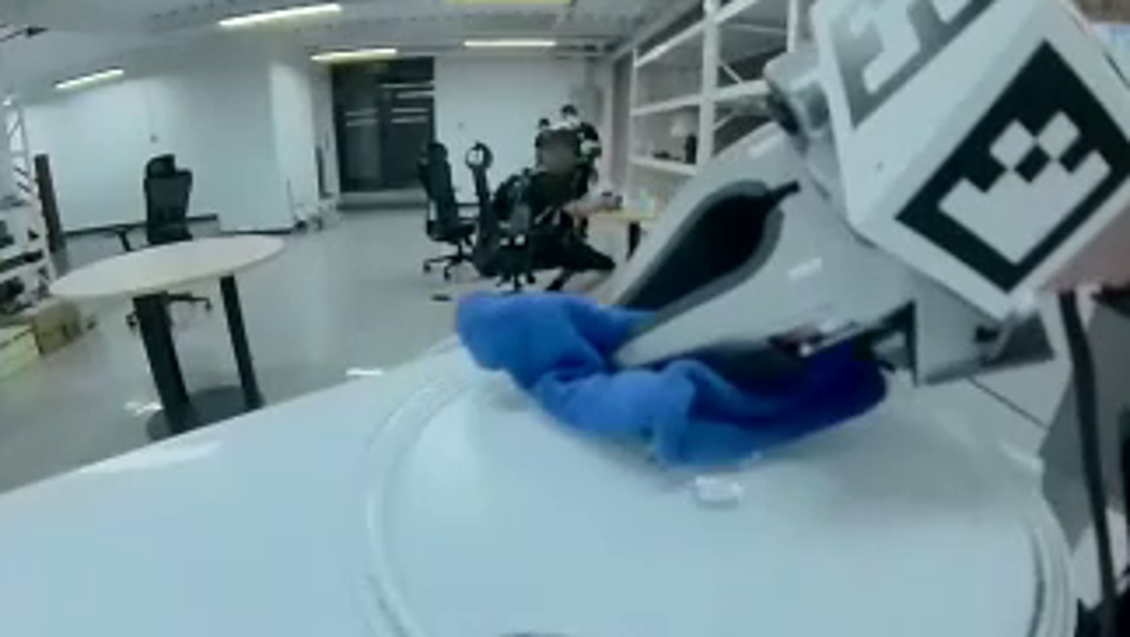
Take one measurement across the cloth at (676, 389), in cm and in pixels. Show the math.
Actual span ≈ 15.4 cm
Edges: (469, 351), (837, 420)
Apparent span = √((837 - 469)² + (420 - 351)²) = 374 px
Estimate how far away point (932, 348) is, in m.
0.138
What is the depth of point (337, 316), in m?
3.535
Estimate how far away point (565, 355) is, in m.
0.217
